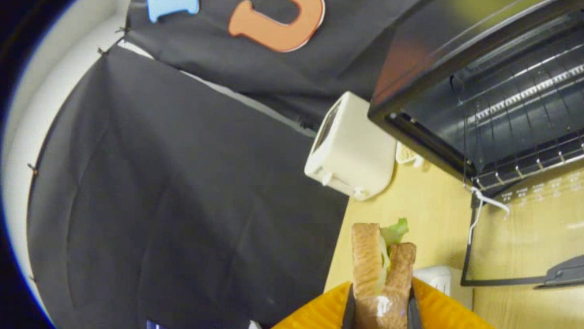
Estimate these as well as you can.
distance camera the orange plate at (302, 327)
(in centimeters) 9 centimeters
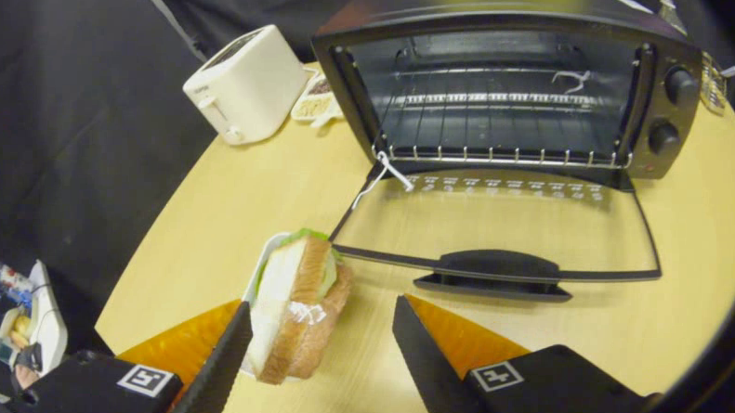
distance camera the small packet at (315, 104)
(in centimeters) 48 centimeters
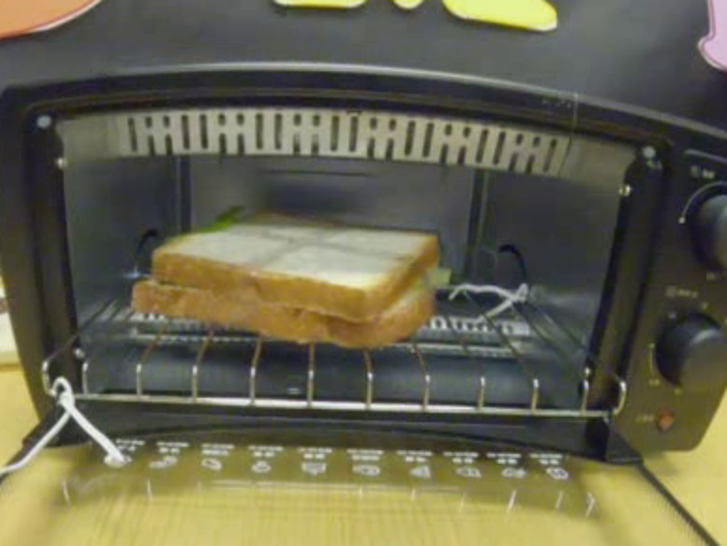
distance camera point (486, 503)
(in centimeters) 24 centimeters
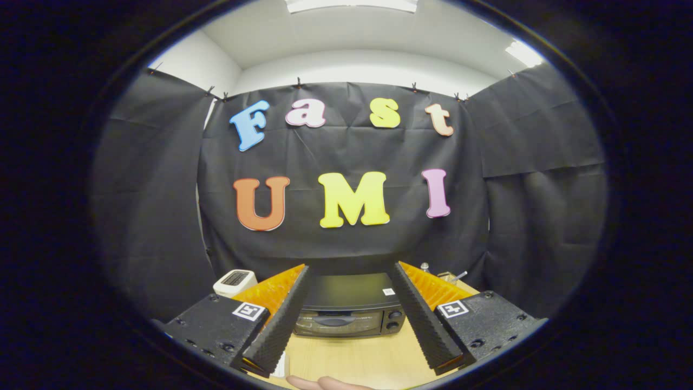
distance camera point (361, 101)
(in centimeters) 93 centimeters
